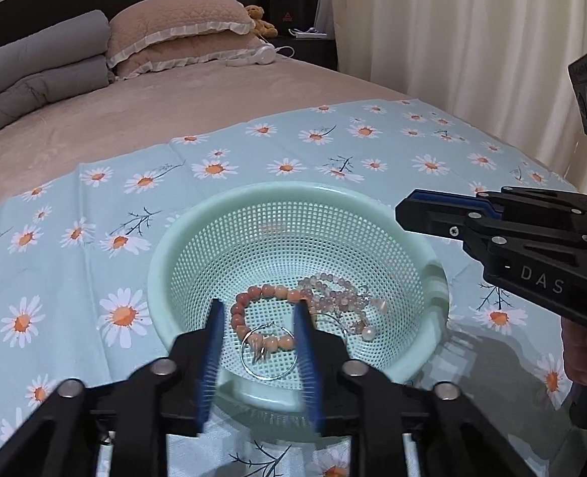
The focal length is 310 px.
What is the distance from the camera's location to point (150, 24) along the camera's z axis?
0.931 meters

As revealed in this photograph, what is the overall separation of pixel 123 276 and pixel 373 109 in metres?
0.626

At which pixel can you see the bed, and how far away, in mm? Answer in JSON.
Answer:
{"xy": [157, 115], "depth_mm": 614}

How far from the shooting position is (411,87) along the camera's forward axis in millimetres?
1264

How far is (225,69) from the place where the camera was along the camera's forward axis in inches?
38.68

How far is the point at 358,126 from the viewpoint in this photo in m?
0.572

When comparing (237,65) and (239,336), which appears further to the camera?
(237,65)

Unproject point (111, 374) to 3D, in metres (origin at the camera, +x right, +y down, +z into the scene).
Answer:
(-0.142, 0.111, 0.200)

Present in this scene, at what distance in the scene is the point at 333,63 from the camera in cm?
158.7

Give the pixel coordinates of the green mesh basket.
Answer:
(288, 199)

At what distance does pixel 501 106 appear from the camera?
36.66 inches

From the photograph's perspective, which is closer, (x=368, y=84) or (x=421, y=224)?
(x=421, y=224)

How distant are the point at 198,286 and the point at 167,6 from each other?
1.296 metres

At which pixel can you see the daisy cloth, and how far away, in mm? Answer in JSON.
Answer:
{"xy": [21, 257], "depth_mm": 279}

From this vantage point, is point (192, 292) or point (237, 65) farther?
point (237, 65)

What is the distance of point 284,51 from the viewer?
3.852 feet

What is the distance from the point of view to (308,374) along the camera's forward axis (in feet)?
0.285

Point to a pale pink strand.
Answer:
(339, 297)

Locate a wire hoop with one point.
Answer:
(269, 353)

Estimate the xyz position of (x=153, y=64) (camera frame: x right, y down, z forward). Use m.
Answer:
(-0.553, -0.712, 1.032)

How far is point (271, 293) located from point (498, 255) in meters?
0.198

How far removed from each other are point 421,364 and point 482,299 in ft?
0.634

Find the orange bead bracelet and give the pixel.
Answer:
(268,290)
